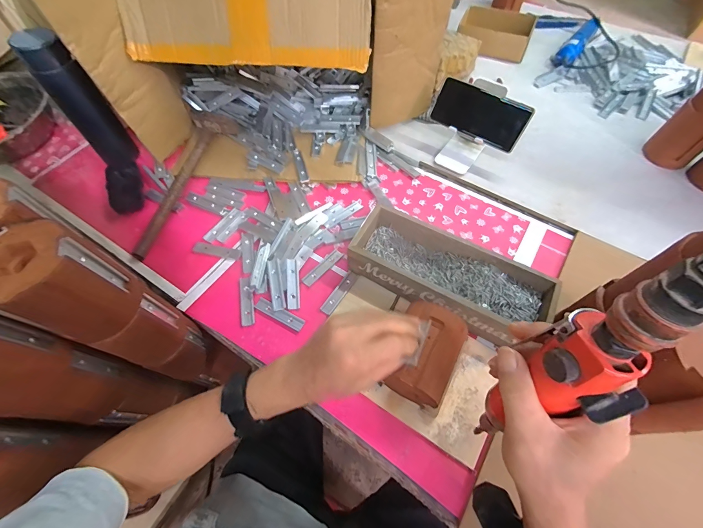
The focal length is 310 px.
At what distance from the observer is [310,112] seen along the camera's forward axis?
0.677 meters

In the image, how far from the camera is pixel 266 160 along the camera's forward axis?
0.607m

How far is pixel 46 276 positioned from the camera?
0.238 m

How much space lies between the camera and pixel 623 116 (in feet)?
2.208

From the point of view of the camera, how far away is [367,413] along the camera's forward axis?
1.307 feet

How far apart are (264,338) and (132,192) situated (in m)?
0.366

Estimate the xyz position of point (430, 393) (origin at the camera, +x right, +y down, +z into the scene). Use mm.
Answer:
(86, 140, 336)

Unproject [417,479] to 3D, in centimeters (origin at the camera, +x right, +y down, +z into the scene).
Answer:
(7.7, 25.0, 36.3)

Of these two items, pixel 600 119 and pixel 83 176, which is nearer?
pixel 83 176

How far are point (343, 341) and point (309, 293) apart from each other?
216 mm

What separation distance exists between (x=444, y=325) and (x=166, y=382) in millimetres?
374

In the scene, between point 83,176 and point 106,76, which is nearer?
point 106,76

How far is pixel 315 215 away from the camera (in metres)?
0.538

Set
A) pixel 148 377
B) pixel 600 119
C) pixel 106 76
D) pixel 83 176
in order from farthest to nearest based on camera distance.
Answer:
1. pixel 600 119
2. pixel 83 176
3. pixel 106 76
4. pixel 148 377

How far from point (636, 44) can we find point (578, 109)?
1.010ft

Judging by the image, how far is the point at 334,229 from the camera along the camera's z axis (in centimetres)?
53.6

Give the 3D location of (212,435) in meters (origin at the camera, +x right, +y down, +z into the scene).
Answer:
(-0.132, 0.162, 0.294)

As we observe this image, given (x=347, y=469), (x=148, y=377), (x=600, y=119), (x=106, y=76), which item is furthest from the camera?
(x=347, y=469)

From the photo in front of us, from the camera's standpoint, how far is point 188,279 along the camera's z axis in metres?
0.487

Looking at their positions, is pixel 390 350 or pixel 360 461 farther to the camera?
pixel 360 461

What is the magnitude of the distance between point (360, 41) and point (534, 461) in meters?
0.540

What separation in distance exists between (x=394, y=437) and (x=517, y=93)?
0.776m

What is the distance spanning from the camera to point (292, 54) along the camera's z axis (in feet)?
1.588
